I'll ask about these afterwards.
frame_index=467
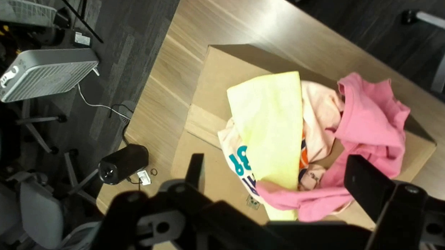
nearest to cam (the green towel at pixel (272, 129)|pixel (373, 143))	pixel (373, 143)
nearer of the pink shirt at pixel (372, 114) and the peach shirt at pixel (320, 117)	the pink shirt
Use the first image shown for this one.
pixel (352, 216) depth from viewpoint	52.3 centimeters
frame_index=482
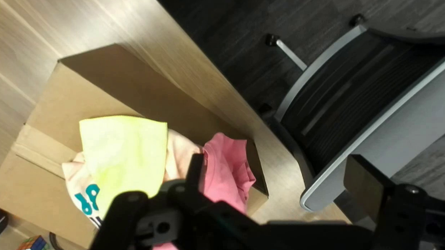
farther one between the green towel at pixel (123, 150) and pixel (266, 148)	pixel (266, 148)
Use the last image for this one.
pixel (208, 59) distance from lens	68.9 centimeters
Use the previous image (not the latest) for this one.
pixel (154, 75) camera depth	95.5 centimeters
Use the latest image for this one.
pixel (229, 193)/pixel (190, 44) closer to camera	pixel (229, 193)
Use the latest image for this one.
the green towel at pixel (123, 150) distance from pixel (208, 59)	35.0 centimeters
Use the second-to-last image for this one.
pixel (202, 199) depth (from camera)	10.6 centimeters
